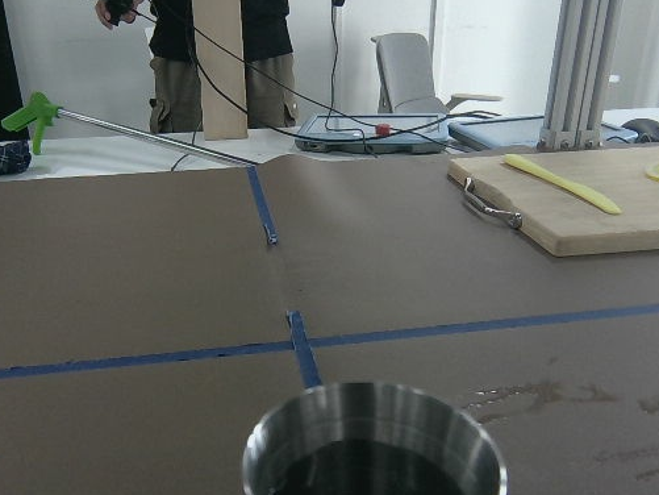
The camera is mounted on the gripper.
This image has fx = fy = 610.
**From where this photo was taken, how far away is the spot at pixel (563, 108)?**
29.3 in

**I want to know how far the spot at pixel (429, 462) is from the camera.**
6.0 in

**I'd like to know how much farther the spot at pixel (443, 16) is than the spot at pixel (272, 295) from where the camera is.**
85.0 in

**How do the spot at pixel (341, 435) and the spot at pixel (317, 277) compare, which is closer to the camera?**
the spot at pixel (341, 435)

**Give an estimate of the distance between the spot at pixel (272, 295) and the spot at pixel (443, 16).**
95.6 in

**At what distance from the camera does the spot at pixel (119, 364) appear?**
13.7 in

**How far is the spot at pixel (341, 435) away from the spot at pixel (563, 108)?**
26.9 in

